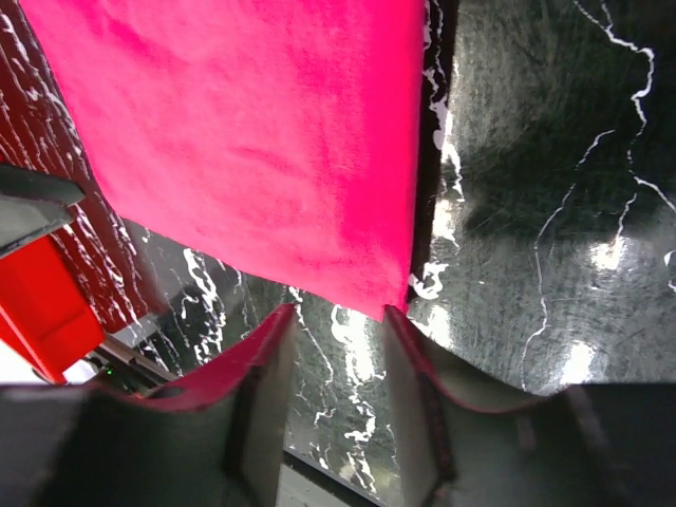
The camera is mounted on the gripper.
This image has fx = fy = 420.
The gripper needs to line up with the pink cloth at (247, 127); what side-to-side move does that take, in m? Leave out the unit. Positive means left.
+0.036
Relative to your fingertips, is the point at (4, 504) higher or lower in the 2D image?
lower
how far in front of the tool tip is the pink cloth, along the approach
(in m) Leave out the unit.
0.066
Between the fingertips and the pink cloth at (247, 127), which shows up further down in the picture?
the fingertips
